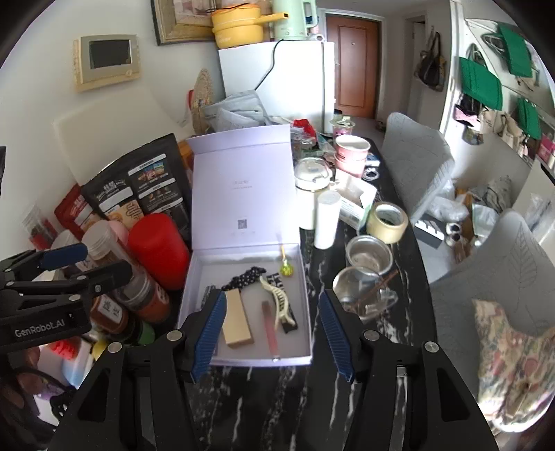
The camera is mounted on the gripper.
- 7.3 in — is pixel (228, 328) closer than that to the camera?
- nope
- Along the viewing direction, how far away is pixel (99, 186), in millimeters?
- approx. 322 mm
